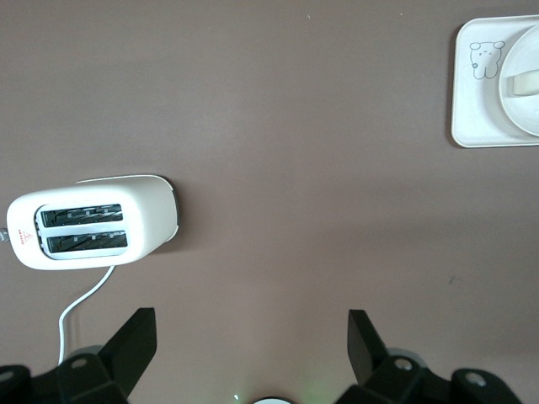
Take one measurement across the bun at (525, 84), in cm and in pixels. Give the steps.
Actual size: about 4.0 cm
Opposite edges: (525, 71), (525, 95)
Size in pixels = 95 - 71 = 24 px
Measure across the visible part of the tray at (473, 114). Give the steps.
Actual size: about 22.3 cm
Opposite edges: (495, 18), (495, 146)
Size in pixels = 146 - 18 = 128 px
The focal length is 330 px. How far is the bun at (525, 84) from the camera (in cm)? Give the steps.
Distance from the camera = focal length * actual size / size in pixels = 330 * 4.0 / 24 = 55.0 cm
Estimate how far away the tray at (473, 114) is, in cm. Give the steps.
Distance from the camera = focal length * actual size / size in pixels = 330 * 22.3 / 128 = 57.5 cm
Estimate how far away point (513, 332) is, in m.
0.664
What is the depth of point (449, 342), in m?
0.673
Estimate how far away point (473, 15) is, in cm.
57.0
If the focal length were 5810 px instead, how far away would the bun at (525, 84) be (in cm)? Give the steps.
Distance from the camera = focal length * actual size / size in pixels = 5810 * 4.0 / 24 = 968.3 cm
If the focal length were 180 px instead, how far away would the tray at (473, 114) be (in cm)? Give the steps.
Distance from the camera = focal length * actual size / size in pixels = 180 * 22.3 / 128 = 31.4 cm
